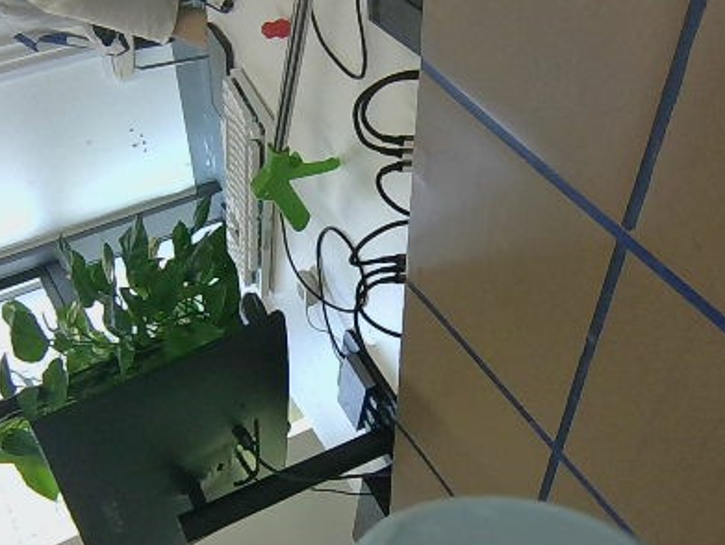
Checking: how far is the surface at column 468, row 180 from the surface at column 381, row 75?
26cm
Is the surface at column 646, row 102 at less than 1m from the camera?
yes
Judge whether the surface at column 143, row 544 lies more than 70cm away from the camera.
yes
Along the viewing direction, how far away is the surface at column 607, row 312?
59cm
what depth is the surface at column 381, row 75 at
91cm
